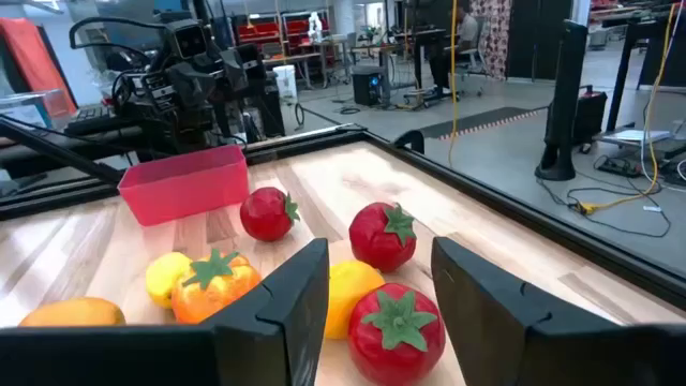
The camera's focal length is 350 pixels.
Question: A scanner reads this picture one horizontal line at a time, beginning with the top line. Which of the red fruit at <268, 208> or the orange tomato at <218, 279> does it reach first?
Answer: The red fruit

Question: If the photo were flipped horizontally, which side would the red basket at <177, 187> be on, left or right?
Answer: Right

